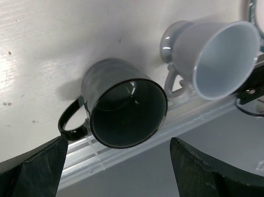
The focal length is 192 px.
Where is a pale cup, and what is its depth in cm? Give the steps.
Location: (214, 55)
Endpoints: (163, 60), (257, 60)
Apparent span = 257 - 163 = 94 px
Physical span ~ 11.8 cm
Depth = focal length * physical span / apparent span = 192 * 11.8 / 94 = 24.1 cm
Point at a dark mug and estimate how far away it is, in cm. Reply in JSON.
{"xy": [124, 104], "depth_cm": 28.2}
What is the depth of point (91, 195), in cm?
39.5
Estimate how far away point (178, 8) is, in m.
0.251
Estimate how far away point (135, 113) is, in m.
0.257
